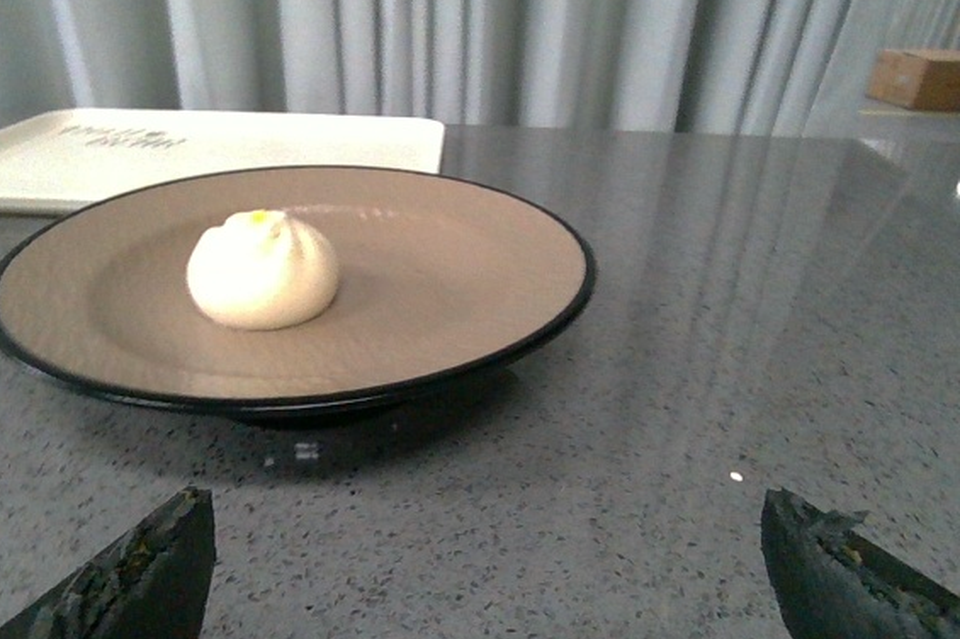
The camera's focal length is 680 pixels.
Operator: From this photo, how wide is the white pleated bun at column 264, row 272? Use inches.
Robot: ~2.3 inches.
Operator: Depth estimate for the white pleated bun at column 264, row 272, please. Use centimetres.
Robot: ~24.4 centimetres.
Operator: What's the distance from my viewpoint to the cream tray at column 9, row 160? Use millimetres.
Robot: ~548 millimetres.
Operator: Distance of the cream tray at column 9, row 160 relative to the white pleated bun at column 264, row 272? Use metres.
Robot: ~0.432 metres.
